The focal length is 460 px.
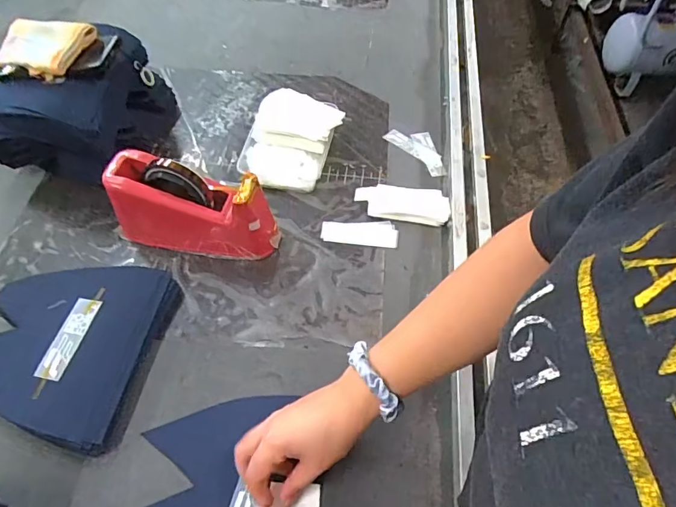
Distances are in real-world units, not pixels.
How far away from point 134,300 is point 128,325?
3.2 centimetres

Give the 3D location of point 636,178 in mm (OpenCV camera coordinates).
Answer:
(146, -37, 227)

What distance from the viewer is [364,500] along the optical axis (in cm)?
45.7

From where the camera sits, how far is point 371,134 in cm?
74.4

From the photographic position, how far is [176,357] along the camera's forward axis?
53.1 cm

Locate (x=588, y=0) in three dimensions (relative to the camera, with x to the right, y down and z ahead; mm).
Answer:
(1139, -1153, 2113)

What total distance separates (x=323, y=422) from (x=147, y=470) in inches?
7.83

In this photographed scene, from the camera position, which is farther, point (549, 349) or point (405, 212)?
point (405, 212)

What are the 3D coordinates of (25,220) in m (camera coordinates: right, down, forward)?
(-0.428, -0.045, 0.636)

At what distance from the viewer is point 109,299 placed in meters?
0.542

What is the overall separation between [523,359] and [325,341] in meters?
0.342

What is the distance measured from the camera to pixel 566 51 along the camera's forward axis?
2.176m

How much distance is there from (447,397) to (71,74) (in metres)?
0.602

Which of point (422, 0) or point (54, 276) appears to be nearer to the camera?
point (54, 276)

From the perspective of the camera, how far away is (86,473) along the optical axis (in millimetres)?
463

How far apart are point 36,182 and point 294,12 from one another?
1.911ft

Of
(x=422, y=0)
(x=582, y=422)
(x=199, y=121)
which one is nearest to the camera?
(x=582, y=422)

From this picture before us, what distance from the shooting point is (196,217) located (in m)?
0.560

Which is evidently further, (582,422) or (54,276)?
(54,276)

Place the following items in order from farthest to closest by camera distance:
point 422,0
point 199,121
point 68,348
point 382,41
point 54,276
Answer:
point 422,0
point 382,41
point 199,121
point 54,276
point 68,348

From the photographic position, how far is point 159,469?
0.468 metres

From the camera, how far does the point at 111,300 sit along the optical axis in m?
0.542

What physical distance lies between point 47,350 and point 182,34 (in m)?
0.656
